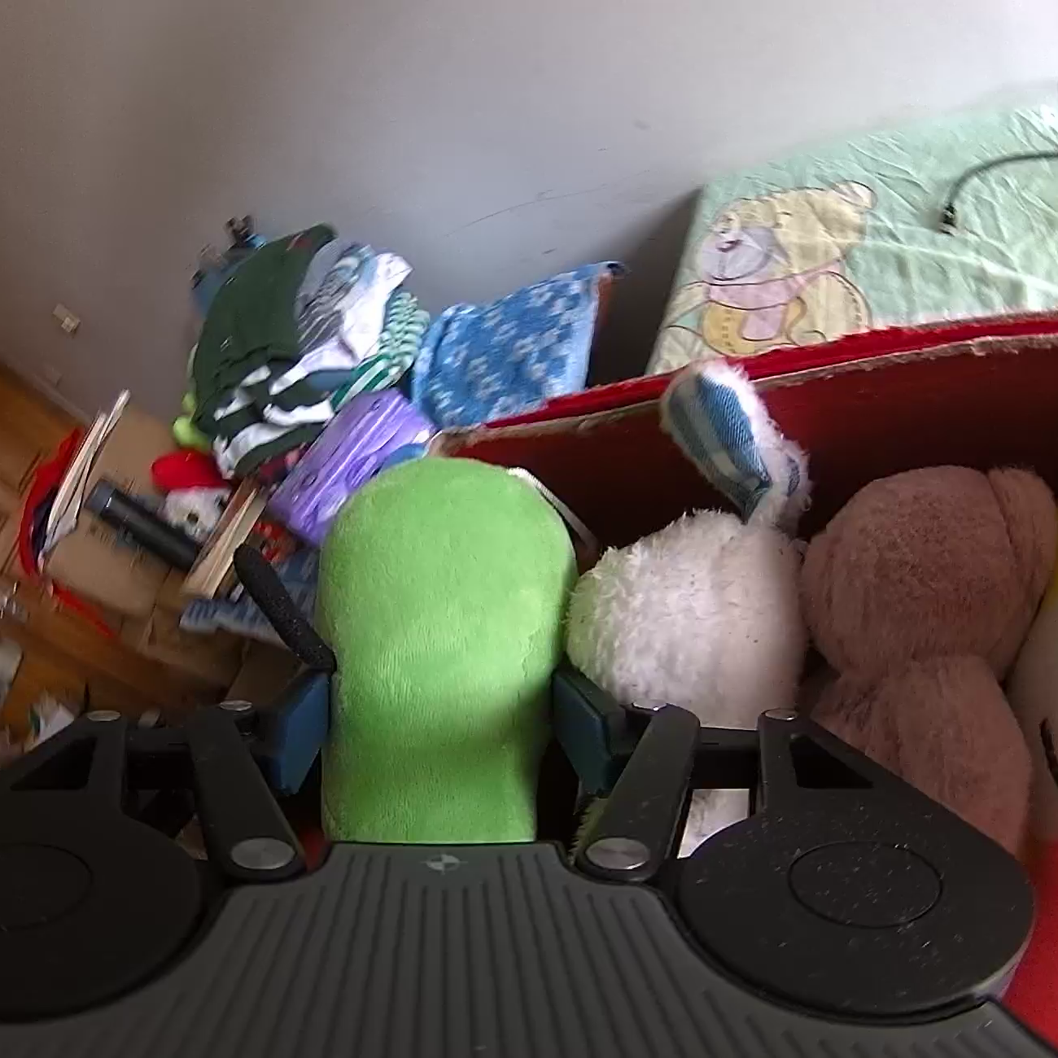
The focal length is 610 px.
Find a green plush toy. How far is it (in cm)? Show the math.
Pixel: (448, 570)
Edges: (333, 648), (560, 651)
Span in the image = √((560 − 333)² + (651 − 648)²) = 227 px
True span ≈ 5.0 cm
Distance from the camera = focal length × true span / span in the image = 610 × 5.0 / 227 = 13.4 cm
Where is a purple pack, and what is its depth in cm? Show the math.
Pixel: (371, 427)
Edges: (284, 521), (408, 401)
Span in the image = √((408 − 284)² + (521 − 401)²) = 173 px
True span ≈ 15.2 cm
Distance from the camera = focal length × true span / span in the image = 610 × 15.2 / 173 = 53.6 cm
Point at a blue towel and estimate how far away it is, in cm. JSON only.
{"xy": [521, 351], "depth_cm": 52.7}
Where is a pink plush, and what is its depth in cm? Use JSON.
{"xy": [923, 582], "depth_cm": 9.4}
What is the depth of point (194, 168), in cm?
69.5
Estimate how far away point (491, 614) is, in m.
0.13
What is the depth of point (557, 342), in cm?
49.0
